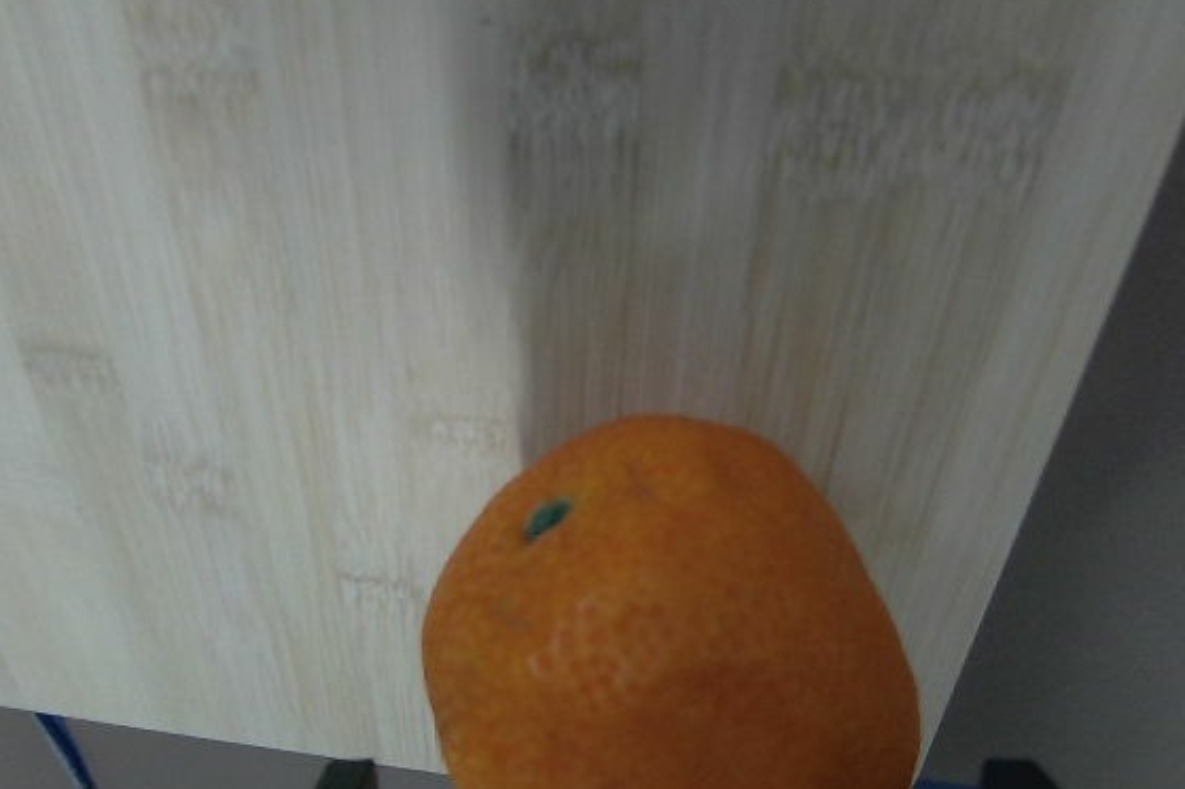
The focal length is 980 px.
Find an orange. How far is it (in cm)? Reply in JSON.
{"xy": [675, 700], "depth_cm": 12.3}
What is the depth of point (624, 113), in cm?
14.1
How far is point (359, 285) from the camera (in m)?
0.166
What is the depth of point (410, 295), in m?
0.165
